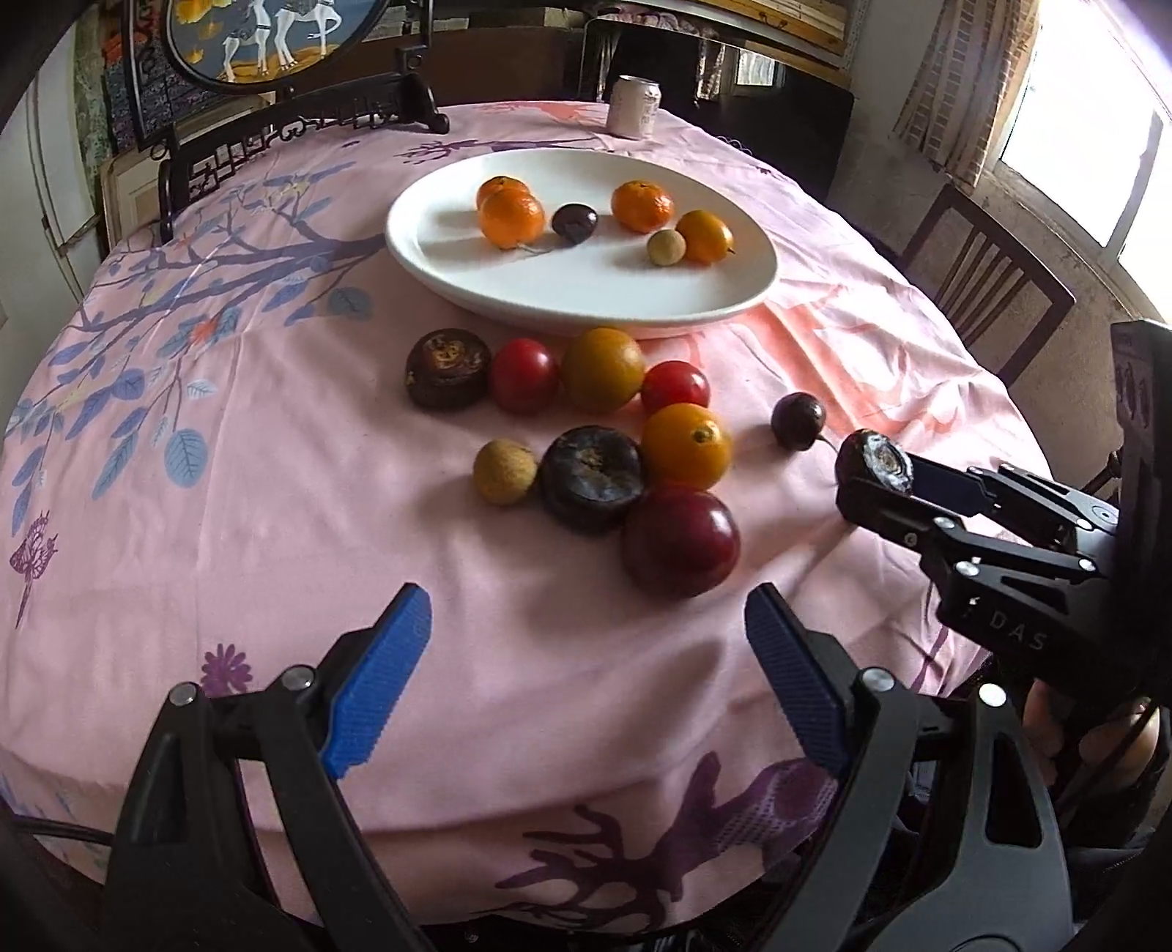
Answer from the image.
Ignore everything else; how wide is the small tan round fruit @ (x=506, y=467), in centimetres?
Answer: ~2.2 centimetres
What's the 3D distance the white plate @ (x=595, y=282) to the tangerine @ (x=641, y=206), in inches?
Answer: ~3.2 inches
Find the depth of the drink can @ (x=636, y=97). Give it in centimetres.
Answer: ~43.5 centimetres
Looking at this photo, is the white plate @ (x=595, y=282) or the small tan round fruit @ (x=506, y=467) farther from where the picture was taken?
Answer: the white plate
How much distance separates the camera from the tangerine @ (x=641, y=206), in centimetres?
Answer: ~27.3 centimetres
